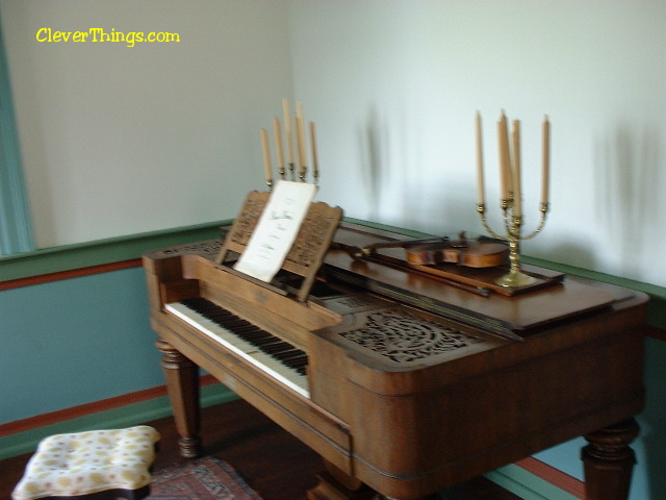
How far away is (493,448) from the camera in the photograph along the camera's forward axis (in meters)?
1.59

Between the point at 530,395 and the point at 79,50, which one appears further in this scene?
the point at 79,50

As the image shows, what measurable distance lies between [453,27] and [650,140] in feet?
2.75

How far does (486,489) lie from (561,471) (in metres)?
0.34

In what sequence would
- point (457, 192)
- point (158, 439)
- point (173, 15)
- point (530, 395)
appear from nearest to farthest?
point (530, 395) → point (158, 439) → point (457, 192) → point (173, 15)

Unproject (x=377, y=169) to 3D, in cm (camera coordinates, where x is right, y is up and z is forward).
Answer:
(18, 32, 294)

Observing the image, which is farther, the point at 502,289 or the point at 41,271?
the point at 41,271

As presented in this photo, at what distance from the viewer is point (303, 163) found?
268cm

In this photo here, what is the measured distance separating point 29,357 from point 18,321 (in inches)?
6.3

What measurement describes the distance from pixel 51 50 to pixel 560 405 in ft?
7.67

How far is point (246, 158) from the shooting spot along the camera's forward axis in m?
3.39

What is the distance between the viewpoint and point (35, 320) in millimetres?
2969

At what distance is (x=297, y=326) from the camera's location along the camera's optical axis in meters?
2.06

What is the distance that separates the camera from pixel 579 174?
2117 mm

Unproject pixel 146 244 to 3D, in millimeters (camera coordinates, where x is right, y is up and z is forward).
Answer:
(-807, 25, 3168)

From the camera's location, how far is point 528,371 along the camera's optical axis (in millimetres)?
1593

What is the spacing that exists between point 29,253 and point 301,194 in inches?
52.5

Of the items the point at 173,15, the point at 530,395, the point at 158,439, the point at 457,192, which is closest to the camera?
the point at 530,395

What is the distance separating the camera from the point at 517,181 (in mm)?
1716

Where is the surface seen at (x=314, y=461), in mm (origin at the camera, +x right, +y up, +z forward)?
(-71, -823, 2852)

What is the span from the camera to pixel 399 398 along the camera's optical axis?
146 cm

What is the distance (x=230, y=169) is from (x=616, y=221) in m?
1.85

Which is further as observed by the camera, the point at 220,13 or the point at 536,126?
the point at 220,13
